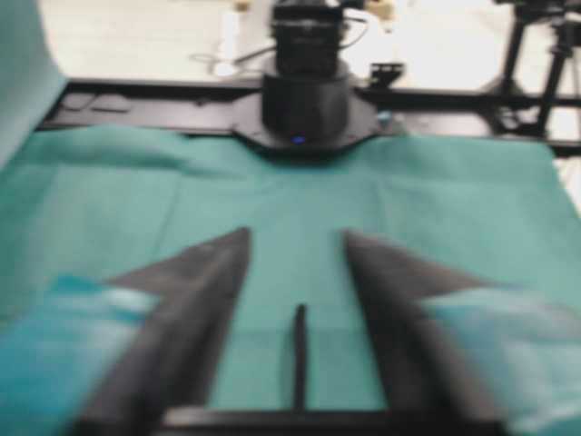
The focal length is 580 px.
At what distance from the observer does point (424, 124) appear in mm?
917

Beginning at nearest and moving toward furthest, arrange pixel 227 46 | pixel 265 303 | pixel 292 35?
pixel 265 303
pixel 292 35
pixel 227 46

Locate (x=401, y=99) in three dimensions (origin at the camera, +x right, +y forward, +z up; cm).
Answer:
(20.1, 96.6, 19.1)

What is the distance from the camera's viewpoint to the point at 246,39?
8.574 ft

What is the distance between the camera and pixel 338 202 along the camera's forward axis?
70.9 cm

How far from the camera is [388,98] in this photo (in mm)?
964

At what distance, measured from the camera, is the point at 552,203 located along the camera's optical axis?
71.9 centimetres

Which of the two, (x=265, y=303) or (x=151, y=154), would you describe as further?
(x=151, y=154)

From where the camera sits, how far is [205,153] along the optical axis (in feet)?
2.559

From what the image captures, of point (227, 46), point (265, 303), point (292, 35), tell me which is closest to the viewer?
point (265, 303)

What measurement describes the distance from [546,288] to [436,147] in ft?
0.996

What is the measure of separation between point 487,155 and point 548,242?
8.28 inches

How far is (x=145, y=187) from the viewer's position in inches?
28.27

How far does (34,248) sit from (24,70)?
0.332 meters

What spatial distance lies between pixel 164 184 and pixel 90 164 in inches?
4.13

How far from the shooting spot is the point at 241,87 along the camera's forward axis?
2.972 ft

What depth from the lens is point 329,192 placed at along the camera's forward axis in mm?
730

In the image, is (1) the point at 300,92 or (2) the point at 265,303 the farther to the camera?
(1) the point at 300,92

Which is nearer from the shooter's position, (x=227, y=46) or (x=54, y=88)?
(x=54, y=88)

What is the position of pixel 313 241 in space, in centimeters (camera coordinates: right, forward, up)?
(3.6, 64.5, -3.1)

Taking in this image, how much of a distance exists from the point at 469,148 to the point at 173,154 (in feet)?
1.373

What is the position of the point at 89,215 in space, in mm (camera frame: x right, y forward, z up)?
(-219, 660, -2)

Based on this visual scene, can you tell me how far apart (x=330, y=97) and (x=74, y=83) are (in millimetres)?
440
